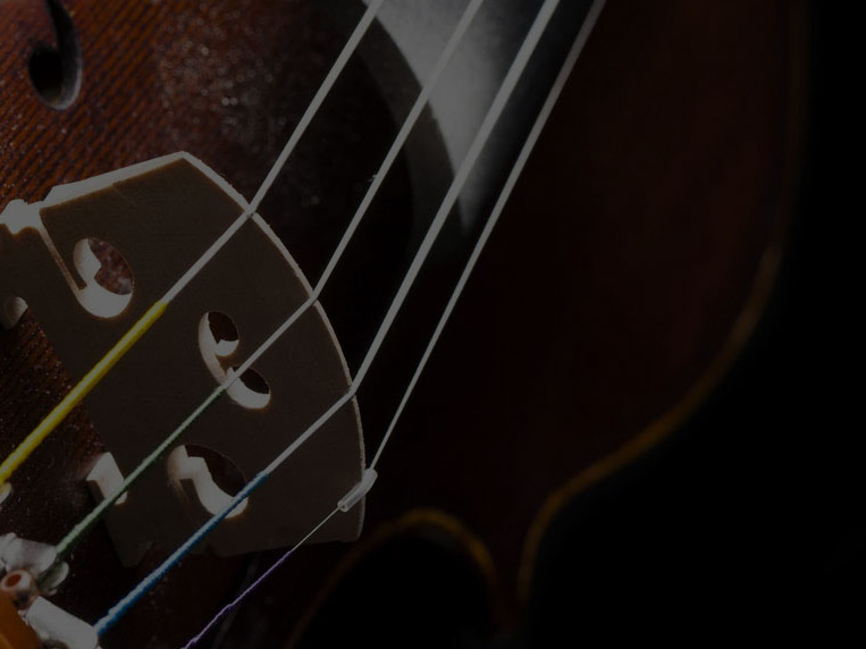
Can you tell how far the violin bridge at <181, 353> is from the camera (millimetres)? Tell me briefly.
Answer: 170 mm or so.
